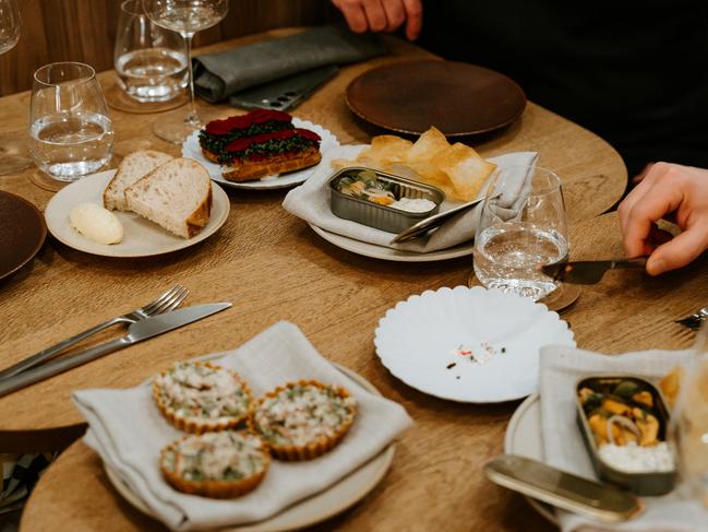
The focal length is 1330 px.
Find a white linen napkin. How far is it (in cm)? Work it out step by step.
Pixel: (442, 238)
Edges: (283, 205), (527, 194)
Apparent span = √((527 - 283)² + (205 - 194)²) = 244 px
Real span ≈ 22.4 cm
Distance = focal length · real span / apparent span = 1330 · 22.4 / 244 = 122.1 cm
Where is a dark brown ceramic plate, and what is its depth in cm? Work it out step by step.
Pixel: (435, 97)
Edges: (346, 95), (525, 102)
Apparent span = √((525 - 346)² + (102 - 95)²) = 179 px
Real span ≈ 20.5 cm
Distance = focal length · real span / apparent span = 1330 · 20.5 / 179 = 152.3 cm
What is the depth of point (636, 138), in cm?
174.7
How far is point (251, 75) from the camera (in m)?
1.550
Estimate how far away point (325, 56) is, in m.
1.626
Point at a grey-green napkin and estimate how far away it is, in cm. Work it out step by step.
Pixel: (279, 60)
Edges: (194, 80), (378, 36)
Apparent span = √((378 - 194)² + (80 - 36)²) = 189 px
Real span ≈ 22.6 cm
Distance = focal length · real span / apparent span = 1330 · 22.6 / 189 = 159.0 cm
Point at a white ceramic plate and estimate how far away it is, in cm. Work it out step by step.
Pixel: (475, 330)
Edges: (374, 343), (573, 343)
Apparent span = 573 - 374 = 199 px
Real span ≈ 16.1 cm
Distance = focal length · real span / apparent span = 1330 · 16.1 / 199 = 107.6 cm
